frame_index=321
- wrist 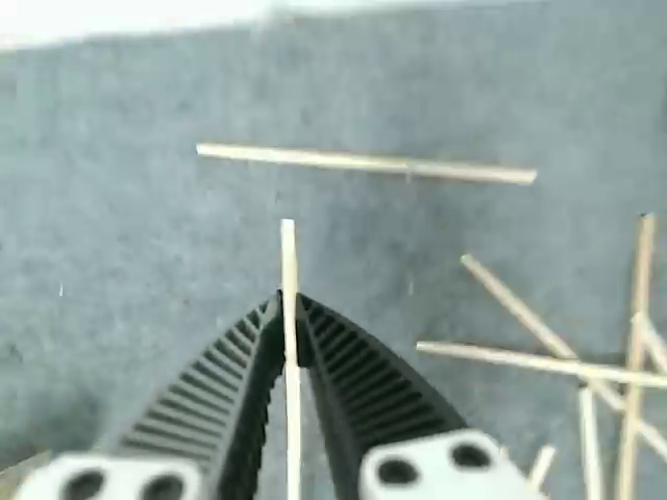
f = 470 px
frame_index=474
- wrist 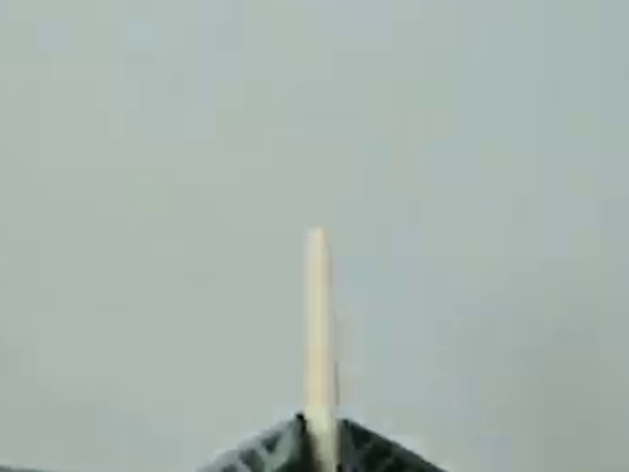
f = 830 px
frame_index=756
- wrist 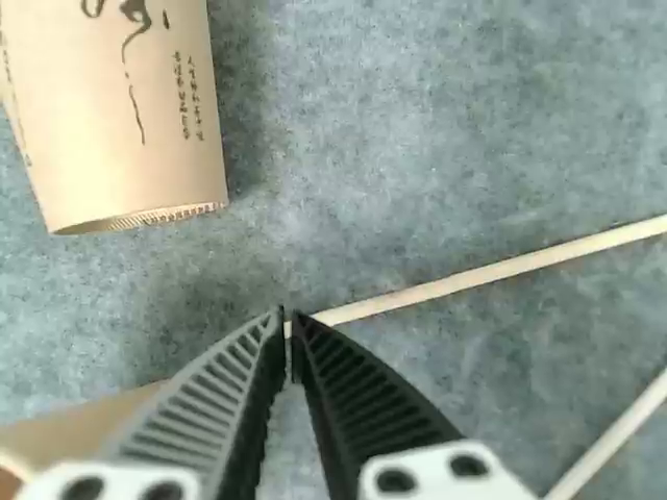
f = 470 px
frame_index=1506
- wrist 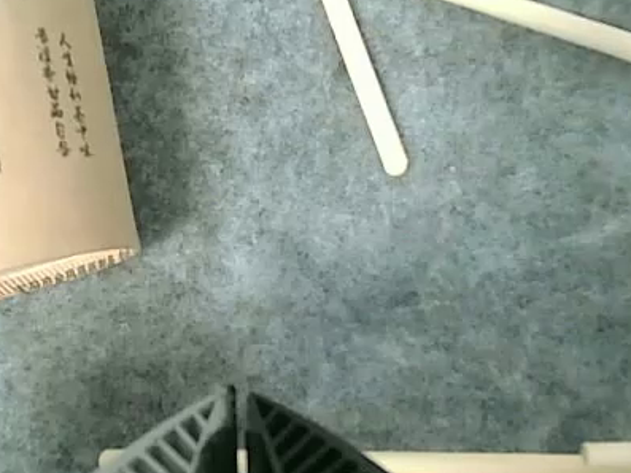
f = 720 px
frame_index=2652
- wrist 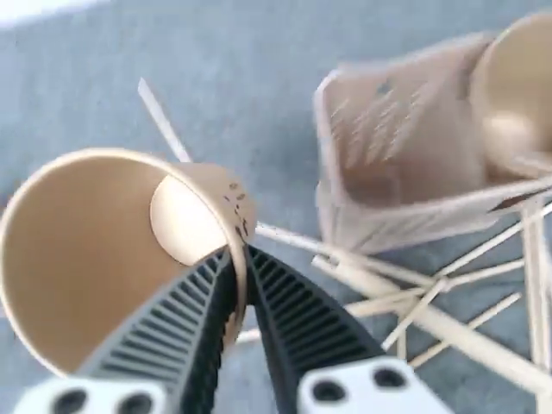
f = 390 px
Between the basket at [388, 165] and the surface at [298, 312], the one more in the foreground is the surface at [298, 312].
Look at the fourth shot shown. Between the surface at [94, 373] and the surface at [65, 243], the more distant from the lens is the surface at [94, 373].
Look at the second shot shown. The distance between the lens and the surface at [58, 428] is 0.654 meters.
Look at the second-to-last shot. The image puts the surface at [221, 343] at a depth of 0.154 meters.
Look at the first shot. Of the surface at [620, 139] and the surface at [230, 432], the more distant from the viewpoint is the surface at [620, 139].
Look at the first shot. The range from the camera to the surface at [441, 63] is 0.285 meters.
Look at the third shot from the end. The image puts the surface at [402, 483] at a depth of 0.072 meters.
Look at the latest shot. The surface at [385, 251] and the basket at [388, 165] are 0.076 meters apart.
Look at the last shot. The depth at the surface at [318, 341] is 0.089 meters.
